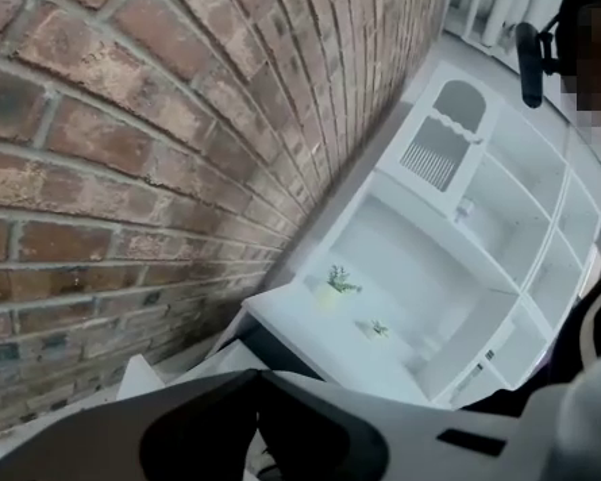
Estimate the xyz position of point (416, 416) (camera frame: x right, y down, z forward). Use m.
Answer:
(0.043, 0.057, 0.052)

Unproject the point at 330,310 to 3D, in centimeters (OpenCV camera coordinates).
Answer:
(12.6, 27.5, 79.9)

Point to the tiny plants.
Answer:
(339, 281)

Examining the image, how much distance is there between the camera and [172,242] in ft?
0.951

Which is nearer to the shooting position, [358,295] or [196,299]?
[196,299]

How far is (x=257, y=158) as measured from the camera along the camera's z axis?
0.368 metres

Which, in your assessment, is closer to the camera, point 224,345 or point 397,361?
point 224,345

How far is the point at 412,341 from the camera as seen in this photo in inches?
33.51

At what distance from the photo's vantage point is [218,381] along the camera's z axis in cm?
7.6

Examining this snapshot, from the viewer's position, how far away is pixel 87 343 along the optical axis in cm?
19.6

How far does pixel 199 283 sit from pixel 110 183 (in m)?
0.332

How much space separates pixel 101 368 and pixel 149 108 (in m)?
0.490

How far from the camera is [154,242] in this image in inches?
10.06

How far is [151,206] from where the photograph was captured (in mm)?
222

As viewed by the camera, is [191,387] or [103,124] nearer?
[191,387]

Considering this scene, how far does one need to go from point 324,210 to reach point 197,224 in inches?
30.15

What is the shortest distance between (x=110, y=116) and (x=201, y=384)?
9.07 inches

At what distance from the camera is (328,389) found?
0.080m
